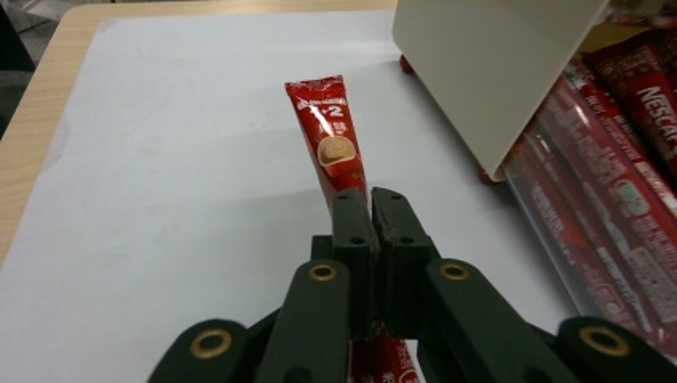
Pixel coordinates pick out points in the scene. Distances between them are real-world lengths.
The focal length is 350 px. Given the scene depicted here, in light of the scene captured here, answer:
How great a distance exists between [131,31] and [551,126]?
32.0cm

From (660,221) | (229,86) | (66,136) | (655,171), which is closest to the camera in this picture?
(660,221)

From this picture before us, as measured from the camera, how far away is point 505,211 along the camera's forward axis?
19.9cm

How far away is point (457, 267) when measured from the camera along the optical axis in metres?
0.073

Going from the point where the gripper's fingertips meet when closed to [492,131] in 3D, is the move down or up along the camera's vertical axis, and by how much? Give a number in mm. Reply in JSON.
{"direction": "up", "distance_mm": 39}

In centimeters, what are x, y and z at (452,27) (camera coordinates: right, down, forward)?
(6.6, -9.5, 20.0)

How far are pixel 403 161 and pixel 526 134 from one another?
0.072 metres

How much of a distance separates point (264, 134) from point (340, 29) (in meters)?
0.158

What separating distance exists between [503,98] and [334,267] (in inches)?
5.53

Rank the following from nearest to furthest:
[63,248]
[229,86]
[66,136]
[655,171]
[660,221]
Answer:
[660,221] → [655,171] → [63,248] → [66,136] → [229,86]

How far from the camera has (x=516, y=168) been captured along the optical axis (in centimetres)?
17.5

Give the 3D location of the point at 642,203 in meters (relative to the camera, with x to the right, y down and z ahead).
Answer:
(0.108, 0.004, 0.122)

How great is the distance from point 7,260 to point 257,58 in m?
0.204

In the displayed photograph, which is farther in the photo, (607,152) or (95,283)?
(95,283)

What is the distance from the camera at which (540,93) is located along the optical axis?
0.148 m

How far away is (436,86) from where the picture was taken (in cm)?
22.7

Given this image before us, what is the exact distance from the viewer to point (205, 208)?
7.22 inches

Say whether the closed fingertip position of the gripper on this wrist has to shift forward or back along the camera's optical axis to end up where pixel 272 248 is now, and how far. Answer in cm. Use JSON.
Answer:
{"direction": "forward", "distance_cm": 5.8}

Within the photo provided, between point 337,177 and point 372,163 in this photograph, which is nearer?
point 337,177

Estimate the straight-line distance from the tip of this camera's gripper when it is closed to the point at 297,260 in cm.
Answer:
6.8

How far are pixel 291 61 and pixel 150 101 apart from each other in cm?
10.9

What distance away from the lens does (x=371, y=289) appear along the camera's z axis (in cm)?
8.0

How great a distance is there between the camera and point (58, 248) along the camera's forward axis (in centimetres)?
16.3

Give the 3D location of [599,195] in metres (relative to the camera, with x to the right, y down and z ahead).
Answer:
(0.102, 0.001, 0.135)

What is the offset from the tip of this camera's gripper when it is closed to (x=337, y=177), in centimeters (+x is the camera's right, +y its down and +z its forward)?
(-1.0, -1.3, 2.3)

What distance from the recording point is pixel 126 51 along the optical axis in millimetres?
270

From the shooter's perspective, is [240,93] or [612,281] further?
[240,93]
